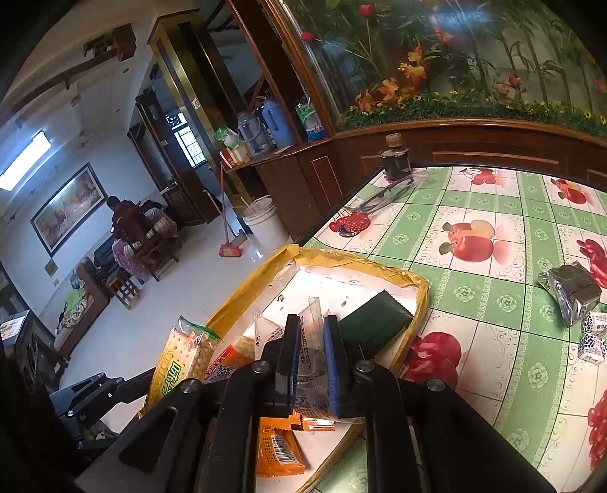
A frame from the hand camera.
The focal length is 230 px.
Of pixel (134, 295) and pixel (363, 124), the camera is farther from pixel (134, 295).
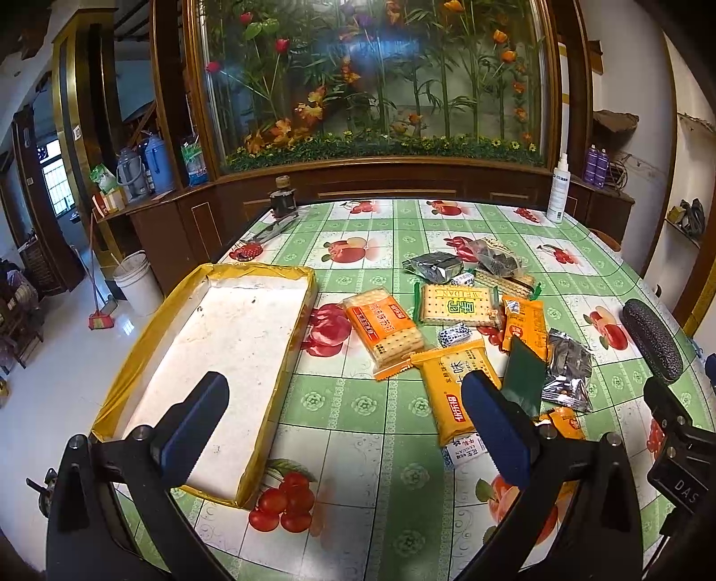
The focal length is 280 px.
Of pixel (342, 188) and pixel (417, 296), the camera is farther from pixel (342, 188).
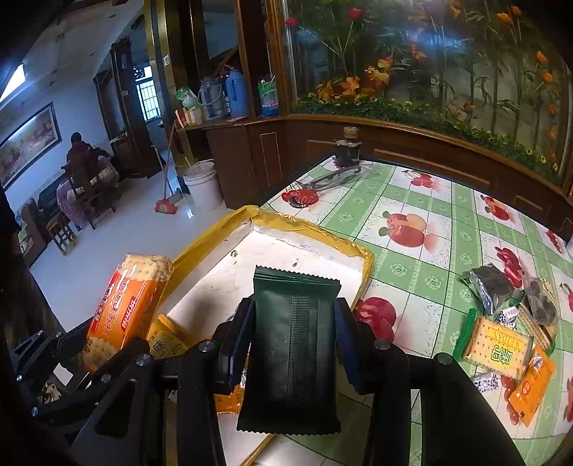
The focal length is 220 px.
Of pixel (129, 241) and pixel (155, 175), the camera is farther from pixel (155, 175).
